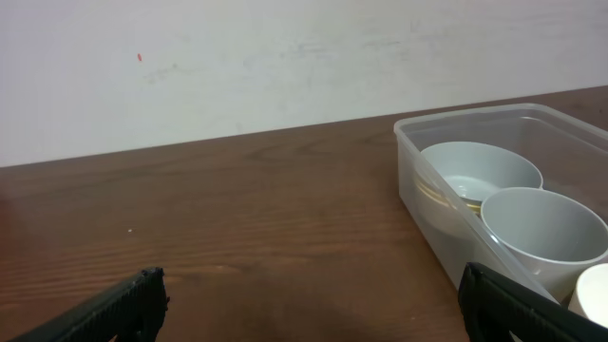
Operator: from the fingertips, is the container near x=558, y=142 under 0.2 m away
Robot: No
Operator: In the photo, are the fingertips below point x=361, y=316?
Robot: No
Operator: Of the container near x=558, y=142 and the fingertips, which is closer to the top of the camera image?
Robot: The container near x=558, y=142
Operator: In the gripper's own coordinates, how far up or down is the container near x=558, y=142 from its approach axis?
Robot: Down 0.042 m
